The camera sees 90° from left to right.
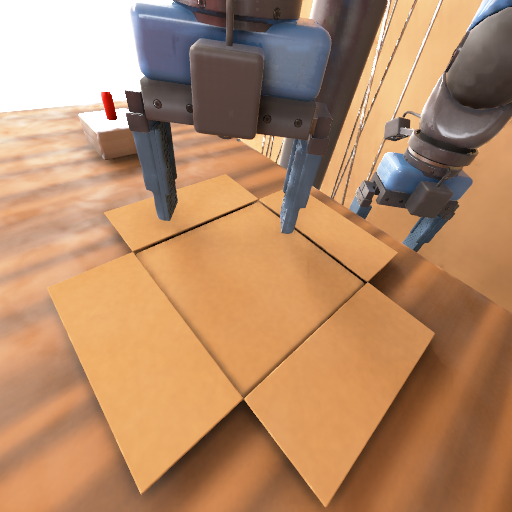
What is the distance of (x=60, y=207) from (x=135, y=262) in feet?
0.388

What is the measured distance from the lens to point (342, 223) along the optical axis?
0.888ft

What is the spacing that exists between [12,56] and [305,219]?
14.600 ft

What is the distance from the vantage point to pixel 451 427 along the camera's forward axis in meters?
0.160

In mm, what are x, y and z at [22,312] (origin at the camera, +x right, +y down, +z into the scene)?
(-159, 38, 173)

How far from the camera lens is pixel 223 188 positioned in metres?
0.285

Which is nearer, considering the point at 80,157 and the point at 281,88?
the point at 281,88

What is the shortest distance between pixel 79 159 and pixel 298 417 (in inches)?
13.94

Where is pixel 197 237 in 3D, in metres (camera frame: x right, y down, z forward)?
(-0.053, -0.017, 0.230)

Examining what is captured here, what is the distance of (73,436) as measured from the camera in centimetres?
13.3

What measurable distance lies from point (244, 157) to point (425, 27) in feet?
3.726

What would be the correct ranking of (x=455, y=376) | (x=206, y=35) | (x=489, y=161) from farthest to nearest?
(x=489, y=161)
(x=455, y=376)
(x=206, y=35)

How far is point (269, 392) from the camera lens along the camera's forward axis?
14.9 cm

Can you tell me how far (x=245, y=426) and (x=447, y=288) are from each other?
0.222 meters

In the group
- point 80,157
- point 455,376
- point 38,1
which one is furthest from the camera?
point 38,1

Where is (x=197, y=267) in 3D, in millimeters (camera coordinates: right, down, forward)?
(-47, 9, 207)

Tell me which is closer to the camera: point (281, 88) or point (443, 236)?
point (281, 88)

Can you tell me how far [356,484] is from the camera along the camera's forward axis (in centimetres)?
13.5

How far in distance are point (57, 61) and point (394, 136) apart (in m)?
4.216

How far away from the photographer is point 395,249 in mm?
272

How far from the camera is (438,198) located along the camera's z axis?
0.938 ft

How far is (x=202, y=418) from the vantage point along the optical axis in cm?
13.6

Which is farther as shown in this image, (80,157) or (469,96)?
(80,157)
